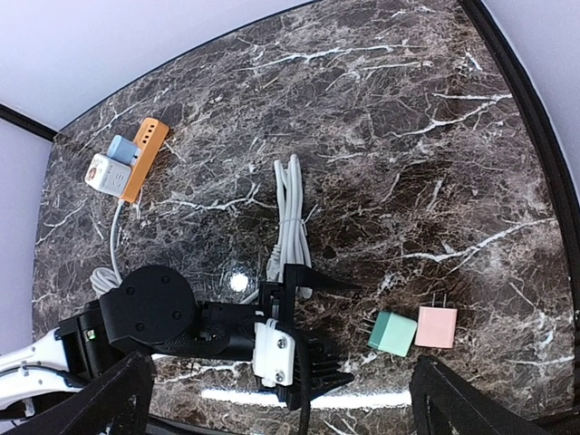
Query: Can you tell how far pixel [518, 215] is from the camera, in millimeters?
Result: 292
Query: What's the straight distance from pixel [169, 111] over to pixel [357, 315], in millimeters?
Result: 495
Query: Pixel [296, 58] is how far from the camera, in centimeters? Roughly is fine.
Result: 47
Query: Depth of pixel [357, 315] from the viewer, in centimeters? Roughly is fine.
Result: 34
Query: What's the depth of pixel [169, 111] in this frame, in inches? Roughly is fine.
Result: 22
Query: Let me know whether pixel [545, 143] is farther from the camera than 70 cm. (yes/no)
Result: no
